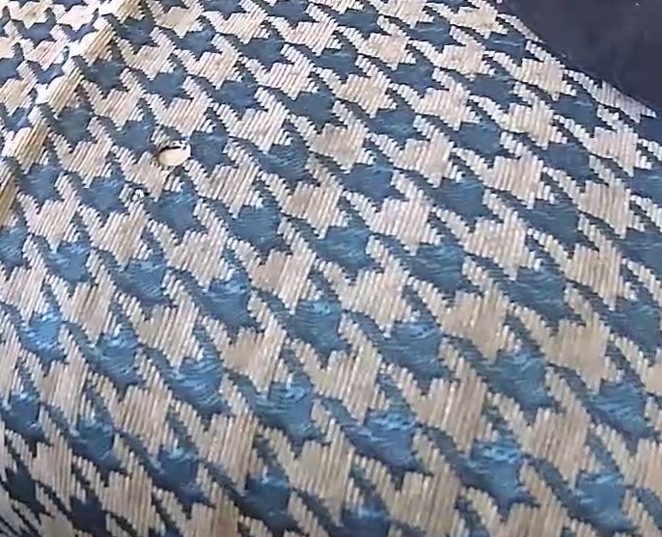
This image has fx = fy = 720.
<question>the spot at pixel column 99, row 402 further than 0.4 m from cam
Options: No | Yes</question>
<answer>No</answer>
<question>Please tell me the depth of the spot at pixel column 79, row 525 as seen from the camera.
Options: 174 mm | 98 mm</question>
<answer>174 mm</answer>
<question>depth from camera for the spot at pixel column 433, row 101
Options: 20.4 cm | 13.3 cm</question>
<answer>20.4 cm</answer>
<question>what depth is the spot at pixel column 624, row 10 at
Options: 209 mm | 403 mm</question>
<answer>209 mm</answer>
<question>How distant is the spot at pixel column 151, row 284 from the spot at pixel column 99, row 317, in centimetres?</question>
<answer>1.6 cm.</answer>
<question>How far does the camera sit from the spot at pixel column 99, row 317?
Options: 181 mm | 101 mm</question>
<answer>181 mm</answer>
